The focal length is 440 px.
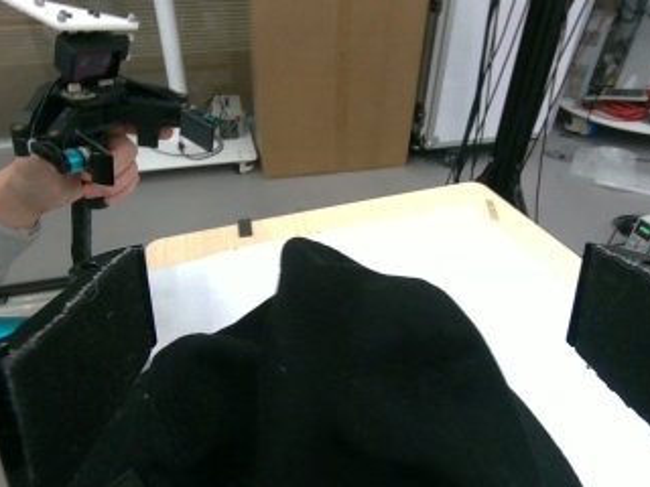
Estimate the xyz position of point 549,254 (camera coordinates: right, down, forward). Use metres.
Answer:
(0.323, 0.016, 0.644)

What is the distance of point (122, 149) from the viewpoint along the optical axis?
385 mm

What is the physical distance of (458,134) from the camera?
2196 millimetres

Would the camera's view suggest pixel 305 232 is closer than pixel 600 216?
Yes

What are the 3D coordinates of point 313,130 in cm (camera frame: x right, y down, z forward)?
(-5.3, -52.0, 203.9)

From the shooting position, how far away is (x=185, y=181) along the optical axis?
2.113 m

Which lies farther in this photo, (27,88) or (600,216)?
(27,88)

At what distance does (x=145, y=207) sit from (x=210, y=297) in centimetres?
155.0

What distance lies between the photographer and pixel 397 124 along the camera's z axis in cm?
212.8

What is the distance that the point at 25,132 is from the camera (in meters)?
0.297

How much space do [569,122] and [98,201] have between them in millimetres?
3013

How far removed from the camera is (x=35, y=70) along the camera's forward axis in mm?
2155

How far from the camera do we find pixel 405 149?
7.271 ft

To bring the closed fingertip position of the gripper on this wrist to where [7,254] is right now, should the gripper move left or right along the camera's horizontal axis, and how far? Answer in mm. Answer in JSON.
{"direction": "left", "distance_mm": 308}

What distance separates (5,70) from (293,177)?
1.525m

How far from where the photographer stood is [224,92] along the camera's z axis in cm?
239.0

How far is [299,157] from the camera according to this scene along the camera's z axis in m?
2.099

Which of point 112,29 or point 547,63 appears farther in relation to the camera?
point 547,63

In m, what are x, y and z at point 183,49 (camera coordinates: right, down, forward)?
(-0.716, -0.984, 2.209)

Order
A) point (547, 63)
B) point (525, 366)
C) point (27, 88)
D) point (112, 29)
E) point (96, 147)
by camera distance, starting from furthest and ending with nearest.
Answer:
point (27, 88) > point (547, 63) > point (525, 366) > point (112, 29) > point (96, 147)

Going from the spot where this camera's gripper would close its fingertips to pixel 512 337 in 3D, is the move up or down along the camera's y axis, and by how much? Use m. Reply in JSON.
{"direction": "down", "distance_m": 0.099}

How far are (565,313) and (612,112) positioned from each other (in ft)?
8.687

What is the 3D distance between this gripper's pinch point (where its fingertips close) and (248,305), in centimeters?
43.5

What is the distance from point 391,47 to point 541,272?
62.92 inches

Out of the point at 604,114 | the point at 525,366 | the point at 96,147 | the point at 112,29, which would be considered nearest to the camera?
the point at 96,147

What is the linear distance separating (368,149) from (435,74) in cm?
45.0

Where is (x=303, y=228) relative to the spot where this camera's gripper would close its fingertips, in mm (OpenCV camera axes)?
(-39, -30, 567)
